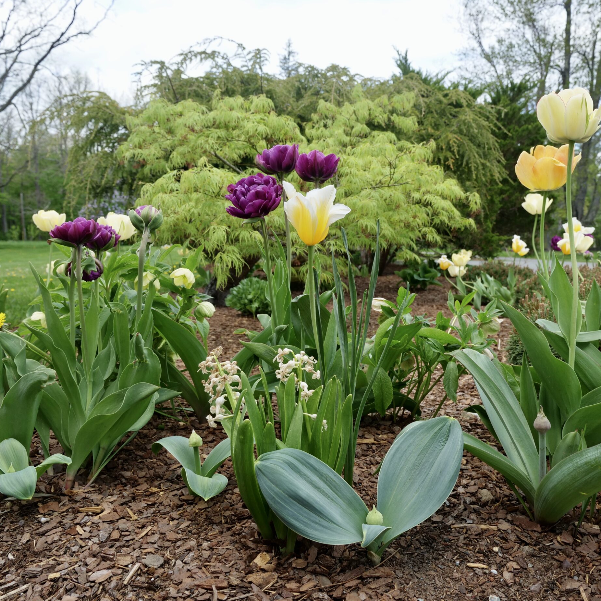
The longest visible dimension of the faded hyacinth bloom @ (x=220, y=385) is 96 millimetres.
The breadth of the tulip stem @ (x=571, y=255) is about 8 millimetres.
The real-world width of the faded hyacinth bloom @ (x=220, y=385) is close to 44 millimetres.
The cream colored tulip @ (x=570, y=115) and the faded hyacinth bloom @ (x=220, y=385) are 497 millimetres apart.
